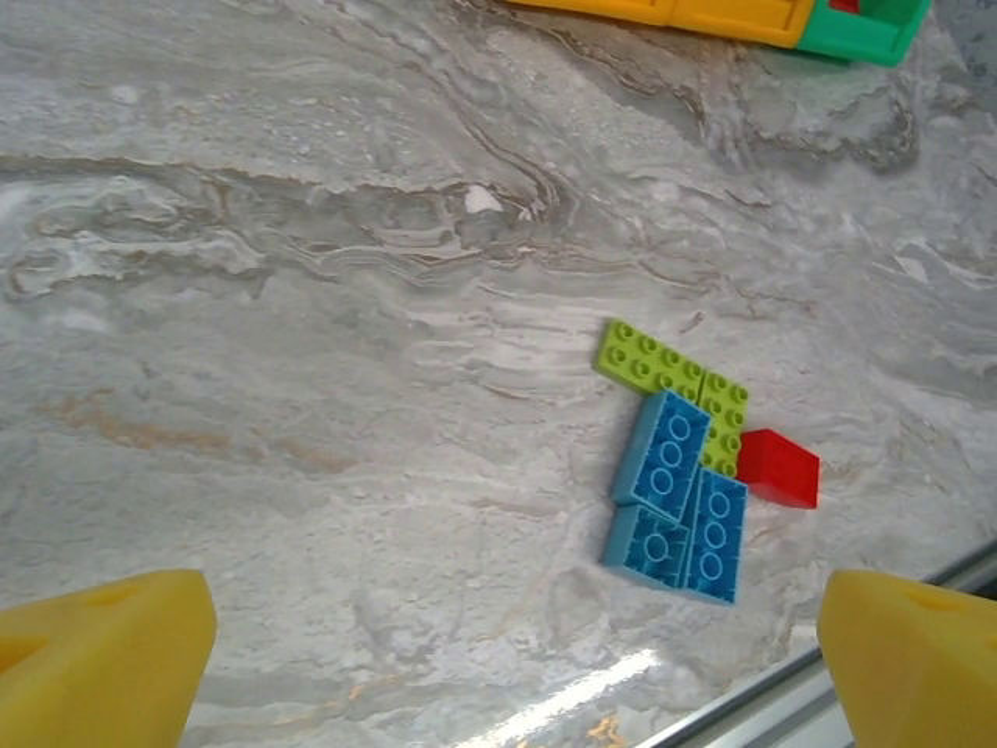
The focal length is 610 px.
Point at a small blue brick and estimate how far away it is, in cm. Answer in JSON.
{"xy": [645, 546], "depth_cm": 29.6}
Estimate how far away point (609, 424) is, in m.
0.334
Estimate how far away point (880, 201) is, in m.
0.490
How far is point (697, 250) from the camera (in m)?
0.397
